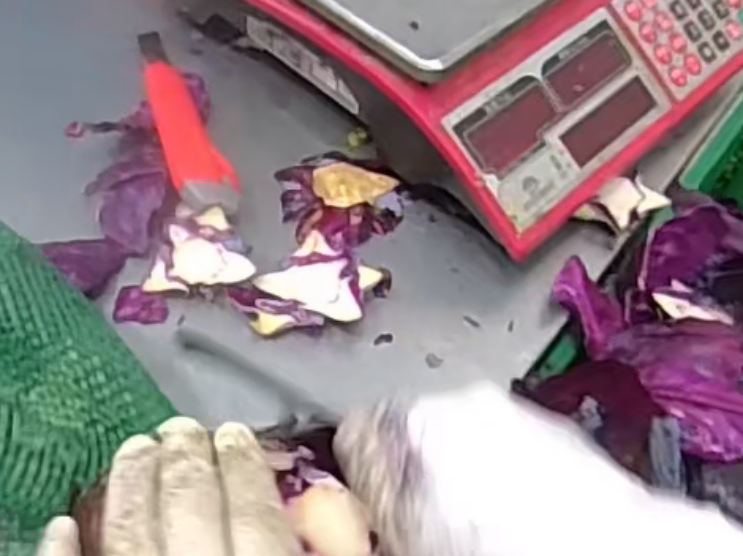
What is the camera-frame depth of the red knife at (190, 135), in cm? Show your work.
Opposite edges: (138, 36), (231, 214)
True size parallel to the image plane ≈ 12.6 cm
Size in pixels = √((231 - 138)² + (214 - 36)²) = 201 px
Focal length ≈ 890 px
Distance from the camera = focal length × true size / size in pixels = 890 × 12.6 / 201 = 55.8 cm
